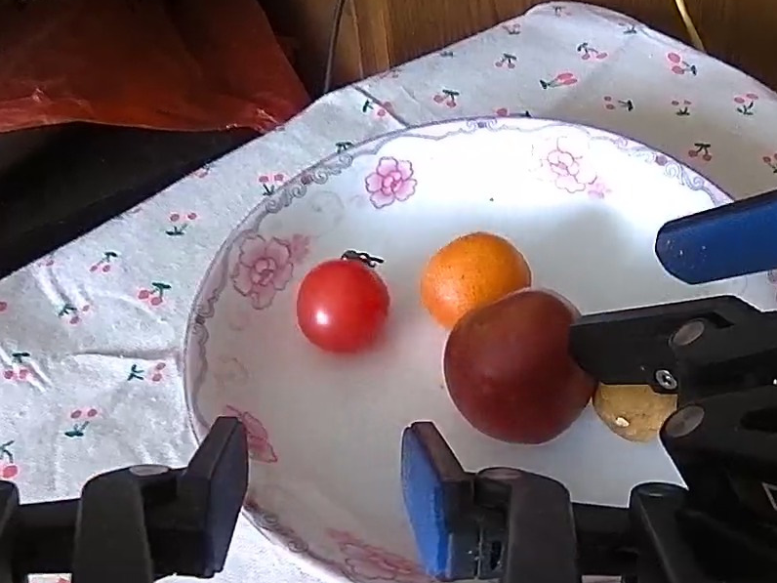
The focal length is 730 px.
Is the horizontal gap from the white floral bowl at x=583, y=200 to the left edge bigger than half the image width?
Yes
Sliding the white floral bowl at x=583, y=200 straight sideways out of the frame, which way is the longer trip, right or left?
Left
